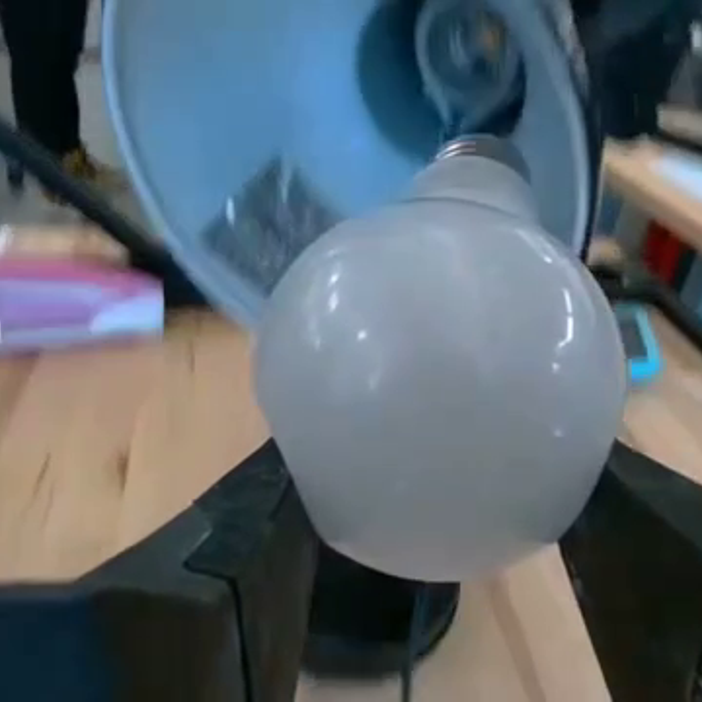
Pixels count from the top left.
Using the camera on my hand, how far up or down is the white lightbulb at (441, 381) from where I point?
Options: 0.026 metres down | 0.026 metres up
0.026 metres up
